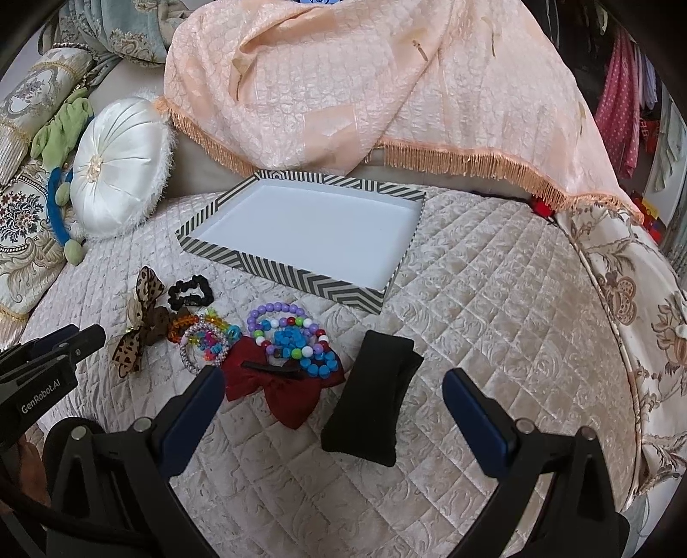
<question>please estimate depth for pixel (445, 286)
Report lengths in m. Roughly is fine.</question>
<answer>0.29 m</answer>
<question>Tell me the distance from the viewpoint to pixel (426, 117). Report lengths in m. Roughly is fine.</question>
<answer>0.36 m</answer>
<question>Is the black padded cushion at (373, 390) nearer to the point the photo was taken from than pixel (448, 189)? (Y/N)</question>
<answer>Y</answer>
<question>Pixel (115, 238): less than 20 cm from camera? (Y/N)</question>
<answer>N</answer>
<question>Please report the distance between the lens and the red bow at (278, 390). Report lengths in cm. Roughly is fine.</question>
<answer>20 cm</answer>
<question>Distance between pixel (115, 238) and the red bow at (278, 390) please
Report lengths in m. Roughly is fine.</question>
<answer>0.59 m</answer>
